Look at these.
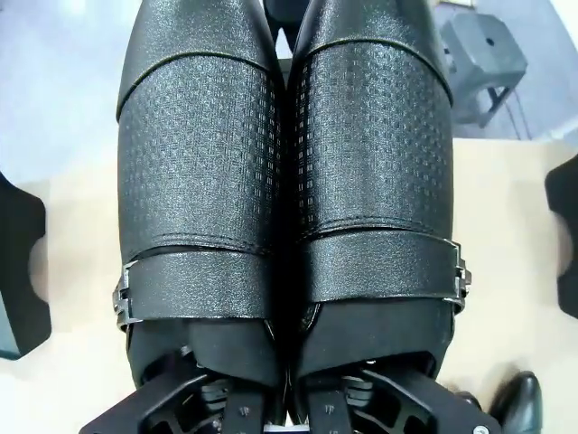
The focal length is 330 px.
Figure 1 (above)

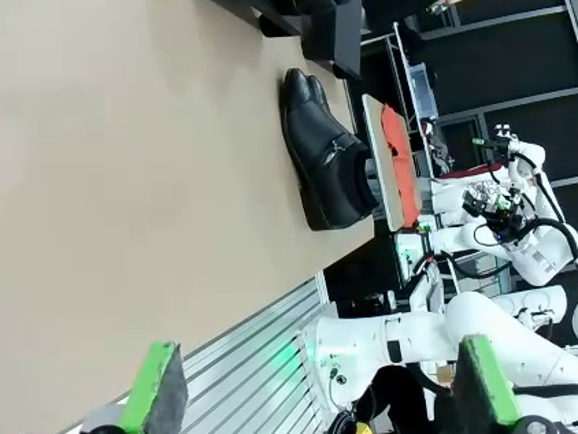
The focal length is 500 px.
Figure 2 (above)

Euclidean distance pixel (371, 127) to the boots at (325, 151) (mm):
1389
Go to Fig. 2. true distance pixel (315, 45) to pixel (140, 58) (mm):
565
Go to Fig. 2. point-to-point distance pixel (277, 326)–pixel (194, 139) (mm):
501
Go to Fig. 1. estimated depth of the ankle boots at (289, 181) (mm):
115
